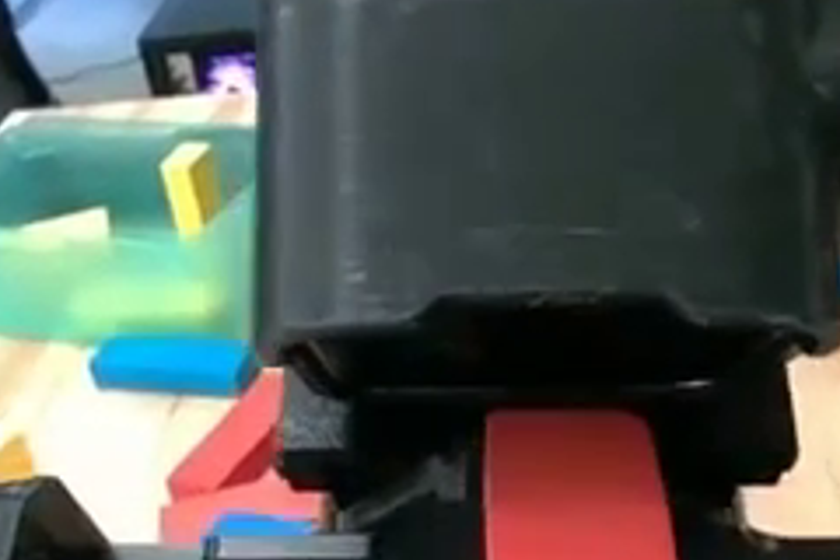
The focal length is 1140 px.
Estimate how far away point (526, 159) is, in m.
0.089
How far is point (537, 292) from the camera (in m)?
0.086
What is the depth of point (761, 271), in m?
0.086
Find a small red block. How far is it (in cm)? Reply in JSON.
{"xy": [229, 460], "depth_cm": 44.6}
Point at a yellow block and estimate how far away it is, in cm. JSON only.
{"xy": [190, 166], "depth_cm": 53.5}
